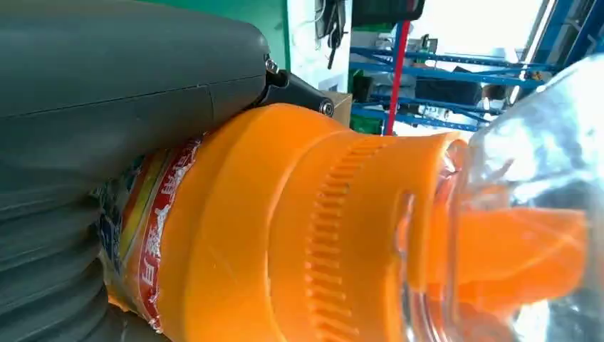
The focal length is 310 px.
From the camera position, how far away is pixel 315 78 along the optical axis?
2.878ft
